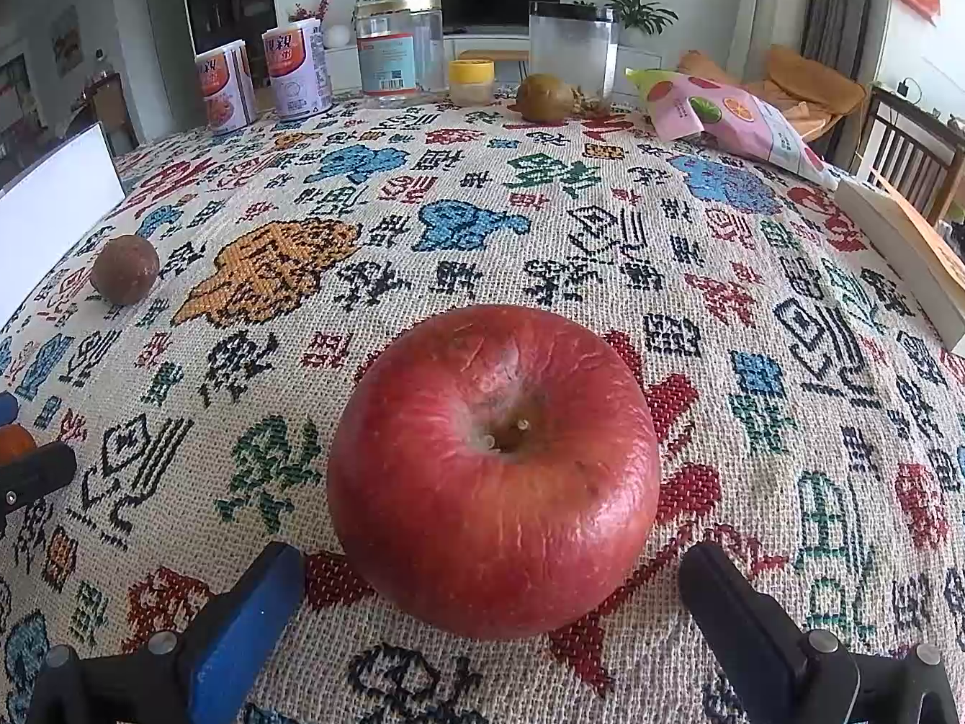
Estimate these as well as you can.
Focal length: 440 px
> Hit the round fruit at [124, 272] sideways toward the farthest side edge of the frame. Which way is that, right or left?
Right.
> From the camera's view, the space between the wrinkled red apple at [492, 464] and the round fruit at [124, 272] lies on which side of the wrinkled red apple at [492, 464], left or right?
Left.
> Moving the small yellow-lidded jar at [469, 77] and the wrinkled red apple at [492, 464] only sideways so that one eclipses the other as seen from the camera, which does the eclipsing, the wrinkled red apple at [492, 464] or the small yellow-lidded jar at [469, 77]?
The wrinkled red apple.
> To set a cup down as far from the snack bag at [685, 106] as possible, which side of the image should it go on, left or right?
Left.
